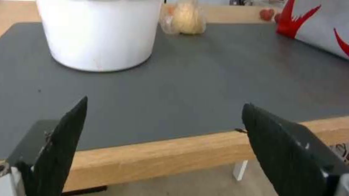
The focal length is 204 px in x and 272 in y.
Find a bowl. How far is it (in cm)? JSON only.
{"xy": [100, 21], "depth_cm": 27.7}
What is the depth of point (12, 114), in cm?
22.8
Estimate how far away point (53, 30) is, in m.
0.302
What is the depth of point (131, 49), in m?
0.316
